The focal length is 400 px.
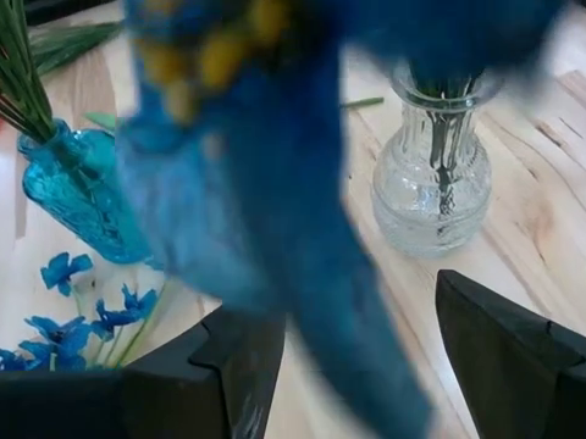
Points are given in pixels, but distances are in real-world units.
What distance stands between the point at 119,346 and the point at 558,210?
1.071 ft

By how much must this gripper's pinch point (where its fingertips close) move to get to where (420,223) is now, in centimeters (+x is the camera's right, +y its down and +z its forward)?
(6.1, -1.6, 13.5)

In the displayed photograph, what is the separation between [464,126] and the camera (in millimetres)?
195

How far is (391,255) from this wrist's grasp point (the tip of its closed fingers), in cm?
17.9

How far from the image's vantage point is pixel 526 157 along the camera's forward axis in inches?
11.86

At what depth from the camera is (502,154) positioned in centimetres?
30.8

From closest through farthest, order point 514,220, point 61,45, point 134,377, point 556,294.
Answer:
point 134,377 < point 556,294 < point 514,220 < point 61,45

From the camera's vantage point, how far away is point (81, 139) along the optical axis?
10.52 inches

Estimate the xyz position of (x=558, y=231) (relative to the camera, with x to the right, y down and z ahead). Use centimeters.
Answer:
(18.7, 0.8, 26.2)

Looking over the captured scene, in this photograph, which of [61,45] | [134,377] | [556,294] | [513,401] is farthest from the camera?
[61,45]

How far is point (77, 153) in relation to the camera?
0.260 metres

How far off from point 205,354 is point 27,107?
22.9 cm

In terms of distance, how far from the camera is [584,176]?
28.1 centimetres

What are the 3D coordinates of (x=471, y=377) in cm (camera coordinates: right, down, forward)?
(3.9, 3.4, 8.2)

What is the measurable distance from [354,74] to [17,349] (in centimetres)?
36.8

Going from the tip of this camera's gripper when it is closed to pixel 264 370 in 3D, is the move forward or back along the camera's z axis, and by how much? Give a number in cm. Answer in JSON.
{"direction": "back", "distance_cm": 2.5}

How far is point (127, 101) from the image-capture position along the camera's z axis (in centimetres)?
44.5

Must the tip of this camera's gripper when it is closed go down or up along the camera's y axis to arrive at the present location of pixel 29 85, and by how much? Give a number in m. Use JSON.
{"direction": "up", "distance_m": 0.092}

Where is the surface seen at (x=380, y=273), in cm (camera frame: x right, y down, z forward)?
(6.1, 3.8, 27.3)

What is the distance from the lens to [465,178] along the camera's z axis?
0.730 feet

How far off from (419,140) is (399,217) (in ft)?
0.184

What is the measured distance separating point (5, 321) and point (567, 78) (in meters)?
0.511

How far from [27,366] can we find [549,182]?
15.32 inches

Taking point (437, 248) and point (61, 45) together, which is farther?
point (61, 45)

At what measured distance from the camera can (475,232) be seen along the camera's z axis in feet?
0.858

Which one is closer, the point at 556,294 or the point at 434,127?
the point at 434,127

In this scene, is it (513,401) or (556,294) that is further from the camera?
(556,294)
